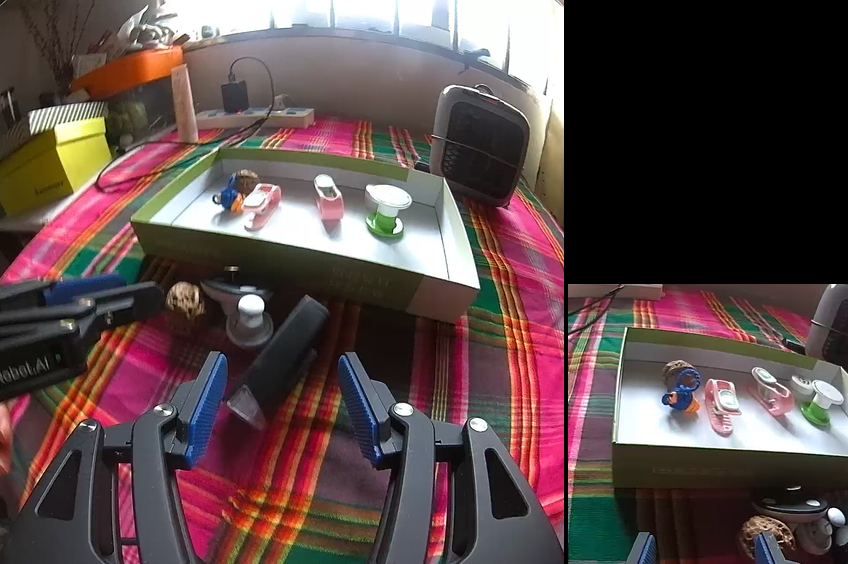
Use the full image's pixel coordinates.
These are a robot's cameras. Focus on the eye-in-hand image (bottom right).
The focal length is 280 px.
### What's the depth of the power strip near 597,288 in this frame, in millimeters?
377mm

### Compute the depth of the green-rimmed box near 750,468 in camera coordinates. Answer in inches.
6.1in

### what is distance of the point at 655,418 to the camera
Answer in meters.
0.198m

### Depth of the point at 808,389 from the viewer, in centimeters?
26.2cm

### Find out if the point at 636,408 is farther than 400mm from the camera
nope

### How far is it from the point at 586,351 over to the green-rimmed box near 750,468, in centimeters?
19.7cm

